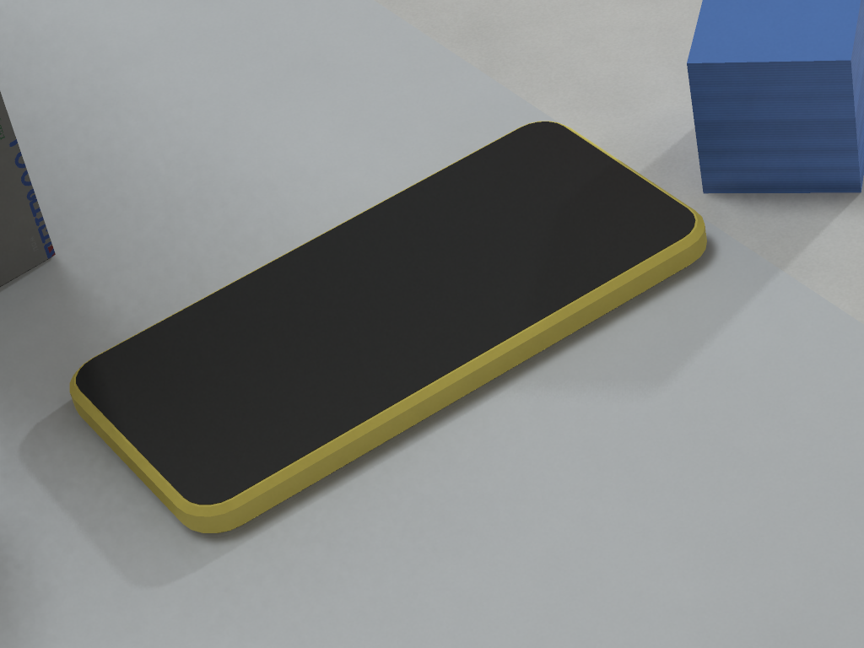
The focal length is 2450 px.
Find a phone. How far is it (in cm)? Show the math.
Position in the image: (381, 322)
Edge pixels: (125, 463), (649, 180)
Apparent size = √((649 − 125)² + (463 − 180)²) = 596 px
Real size ≈ 14.4 cm
Distance = focal length × real size ÷ apparent size = 2450 × 14.4 ÷ 596 = 59.2 cm
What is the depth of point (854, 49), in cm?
56.9
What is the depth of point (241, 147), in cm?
64.6
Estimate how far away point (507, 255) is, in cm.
57.7
